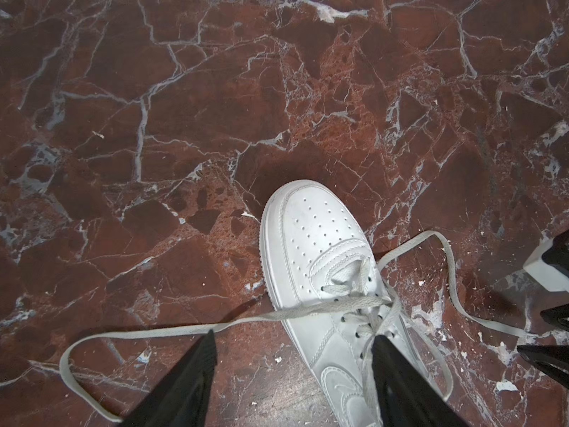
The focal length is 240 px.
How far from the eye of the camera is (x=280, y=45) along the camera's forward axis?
0.273 metres

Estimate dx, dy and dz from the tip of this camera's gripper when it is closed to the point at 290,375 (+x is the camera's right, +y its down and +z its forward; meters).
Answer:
(0.003, 0.099, 0.143)

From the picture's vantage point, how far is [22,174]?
0.754 ft

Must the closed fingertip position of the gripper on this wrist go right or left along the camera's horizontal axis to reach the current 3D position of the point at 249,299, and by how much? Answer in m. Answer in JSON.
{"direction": "left", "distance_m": 0.038}

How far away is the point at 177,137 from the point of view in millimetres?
249

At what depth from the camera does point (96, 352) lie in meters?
0.221

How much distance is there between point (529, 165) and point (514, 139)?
0.037 m

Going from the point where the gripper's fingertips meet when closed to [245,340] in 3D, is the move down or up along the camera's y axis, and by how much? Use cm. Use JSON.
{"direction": "down", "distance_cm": 6.5}

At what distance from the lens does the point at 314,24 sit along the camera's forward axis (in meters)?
0.280

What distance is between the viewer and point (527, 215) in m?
0.287

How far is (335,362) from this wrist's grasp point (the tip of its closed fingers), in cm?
11.1

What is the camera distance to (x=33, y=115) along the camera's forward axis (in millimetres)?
236

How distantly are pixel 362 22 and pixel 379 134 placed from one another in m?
0.133

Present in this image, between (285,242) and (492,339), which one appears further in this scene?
(492,339)

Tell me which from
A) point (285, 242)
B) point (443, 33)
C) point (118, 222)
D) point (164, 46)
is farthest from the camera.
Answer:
point (443, 33)

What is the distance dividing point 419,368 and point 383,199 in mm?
157

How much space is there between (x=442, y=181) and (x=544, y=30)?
274 mm

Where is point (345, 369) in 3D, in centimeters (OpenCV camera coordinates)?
(4.6, 10.8, 17.7)

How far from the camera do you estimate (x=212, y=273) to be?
23.9cm

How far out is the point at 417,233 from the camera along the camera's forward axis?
26.8cm

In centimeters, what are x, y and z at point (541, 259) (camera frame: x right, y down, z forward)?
(20.8, 3.5, 18.5)

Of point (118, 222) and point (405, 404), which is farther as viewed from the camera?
point (118, 222)

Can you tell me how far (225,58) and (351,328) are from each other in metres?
0.279

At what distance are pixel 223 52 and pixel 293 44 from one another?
80 mm

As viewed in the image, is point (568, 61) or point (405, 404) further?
point (568, 61)

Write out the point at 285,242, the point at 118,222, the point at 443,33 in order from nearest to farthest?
the point at 285,242
the point at 118,222
the point at 443,33

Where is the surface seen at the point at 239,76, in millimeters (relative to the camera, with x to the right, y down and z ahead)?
(-49, -140, 263)
